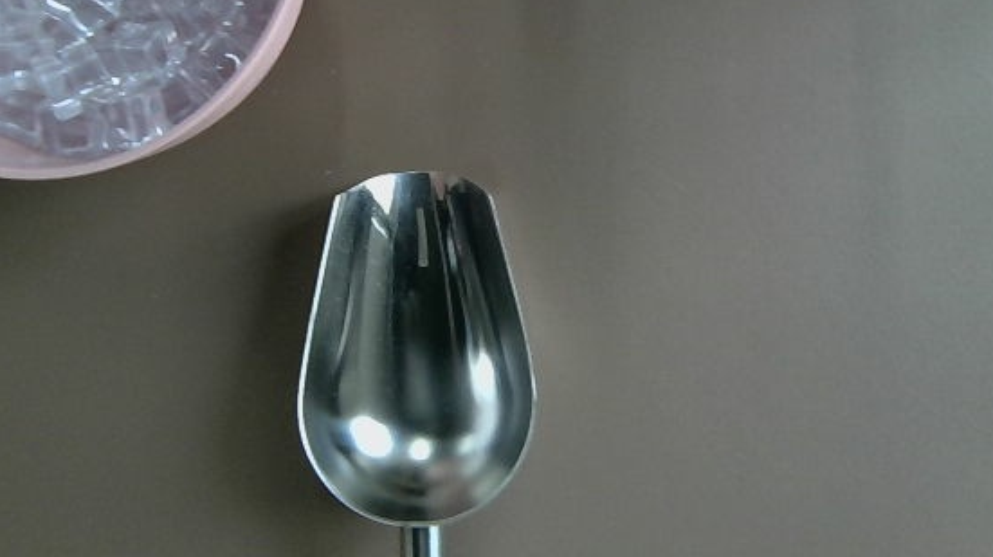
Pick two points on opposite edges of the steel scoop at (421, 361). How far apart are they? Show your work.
Actual size: about 14.4 cm
Opposite edges: (395, 524), (452, 179)
Size in the image = sqrt((452 - 395)^2 + (524 - 179)^2) = 350 px
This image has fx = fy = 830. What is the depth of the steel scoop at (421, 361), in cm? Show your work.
Distance = focal length * actual size / size in the image = 830 * 14.4 / 350 = 34.1 cm
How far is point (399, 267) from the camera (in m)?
0.356
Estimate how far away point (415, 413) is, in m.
0.346
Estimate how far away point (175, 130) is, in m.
0.329
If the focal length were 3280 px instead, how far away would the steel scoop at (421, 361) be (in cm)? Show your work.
Distance = focal length * actual size / size in the image = 3280 * 14.4 / 350 = 134.9 cm
